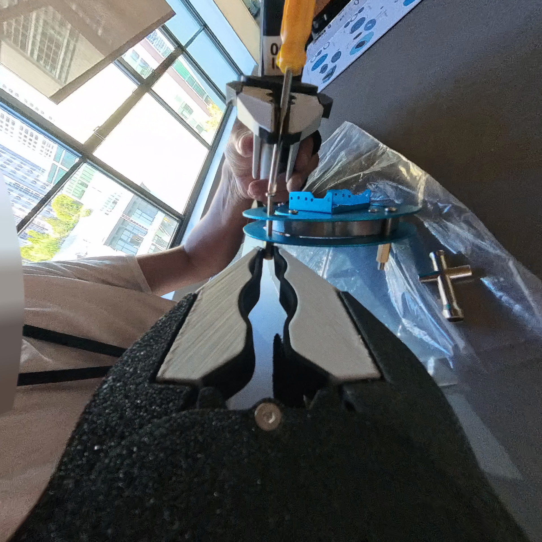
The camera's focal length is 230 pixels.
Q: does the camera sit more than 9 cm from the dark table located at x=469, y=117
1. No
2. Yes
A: 2. Yes
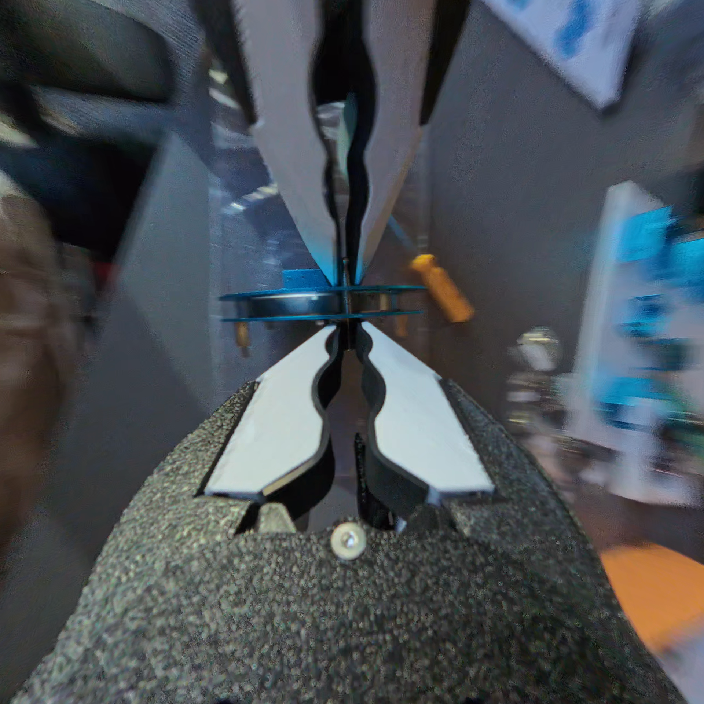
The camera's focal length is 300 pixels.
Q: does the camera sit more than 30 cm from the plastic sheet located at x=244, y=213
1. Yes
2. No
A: 2. No
